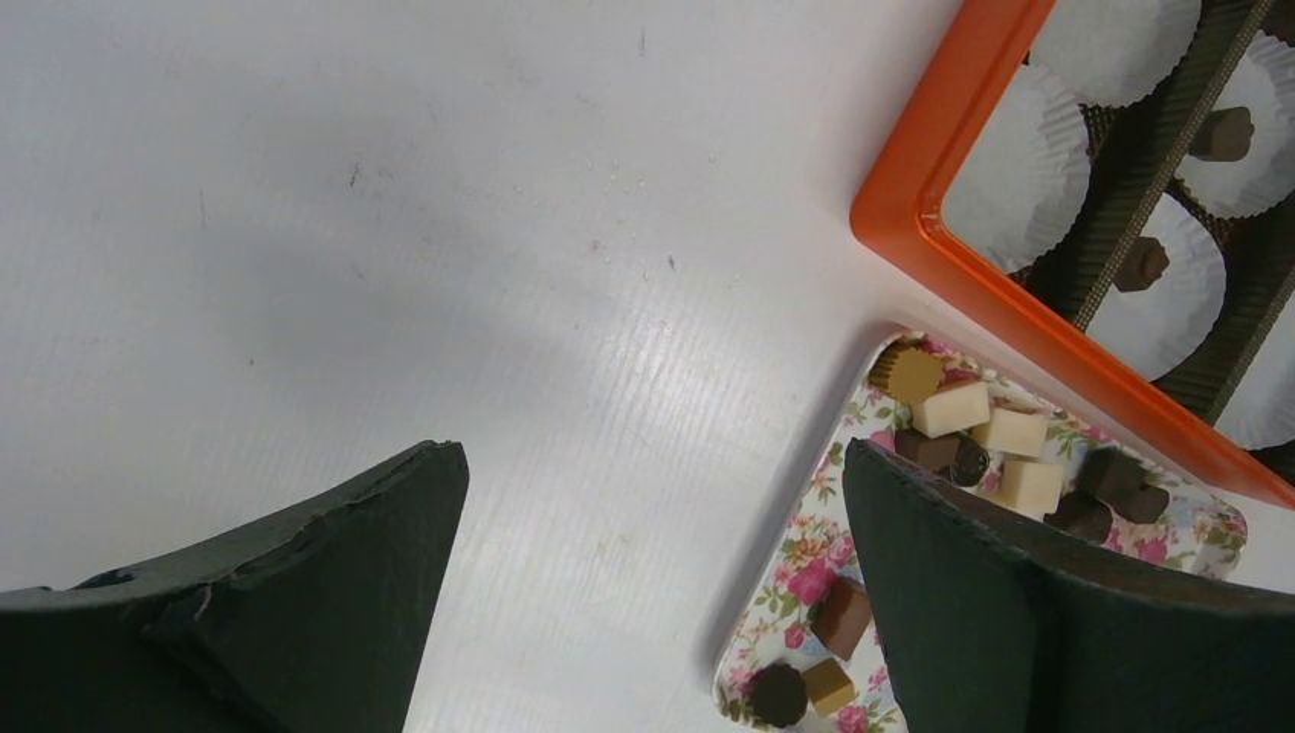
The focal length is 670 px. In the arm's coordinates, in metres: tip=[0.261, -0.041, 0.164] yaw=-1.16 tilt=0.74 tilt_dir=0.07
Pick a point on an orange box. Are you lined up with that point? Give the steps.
Orange box: pixel (897, 225)
Spot straight below the gripper: (555, 354)
Offset right in the picture ≈ 0.140 m
Offset up in the picture ≈ 0.057 m
Picture right, in the arm's axes = (cos(yaw), sin(yaw)) = (cos(-1.16), sin(-1.16)) = (0.399, -0.917)
Picture up, in the arm's axes = (-sin(yaw), cos(yaw)) = (0.917, 0.399)
Move = offset right × picture right + offset up × picture up = 0.140 × (0.399, -0.917) + 0.057 × (0.917, 0.399) = (0.108, -0.106) m
New position = tip + move = (0.261, -0.041) + (0.108, -0.106) = (0.369, -0.147) m
Length of the move = √(0.108² + (-0.106)²) = 0.151 m
Lined up (within 0.02 m)? 0.151 ≥ 0.02, so no
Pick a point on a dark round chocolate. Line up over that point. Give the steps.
Dark round chocolate: pixel (779, 698)
Spot straight below the gripper: (555, 354)
Offset right in the picture ≈ 0.105 m
Offset up in the picture ≈ -0.175 m
Picture right, in the arm's axes = (cos(yaw), sin(yaw)) = (cos(-1.16), sin(-1.16)) = (0.399, -0.917)
Picture up, in the arm's axes = (-sin(yaw), cos(yaw)) = (0.917, 0.399)
Move = offset right × picture right + offset up × picture up = 0.105 × (0.399, -0.917) + (-0.175) × (0.917, 0.399) = (-0.119, -0.166) m
New position = tip + move = (0.261, -0.041) + (-0.119, -0.166) = (0.142, -0.207) m
Length of the move = √((-0.119)² + (-0.166)²) = 0.204 m
Lined up to begin with (within 0.02 m)? 0.204 ≥ 0.02, so no
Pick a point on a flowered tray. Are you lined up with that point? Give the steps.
Flowered tray: pixel (1193, 542)
Spot straight below the gripper: (555, 354)
Offset right in the picture ≈ 0.390 m
Offset up in the picture ≈ -0.132 m
Picture right, in the arm's axes = (cos(yaw), sin(yaw)) = (cos(-1.16), sin(-1.16)) = (0.399, -0.917)
Picture up, in the arm's axes = (-sin(yaw), cos(yaw)) = (0.917, 0.399)
Move = offset right × picture right + offset up × picture up = 0.390 × (0.399, -0.917) + (-0.132) × (0.917, 0.399) = (0.035, -0.410) m
New position = tip + move = (0.261, -0.041) + (0.035, -0.410) = (0.296, -0.451) m
Length of the move = √(0.035² + (-0.410)²) = 0.411 m
Lined up (within 0.02 m)? 0.411 ≥ 0.02, so no
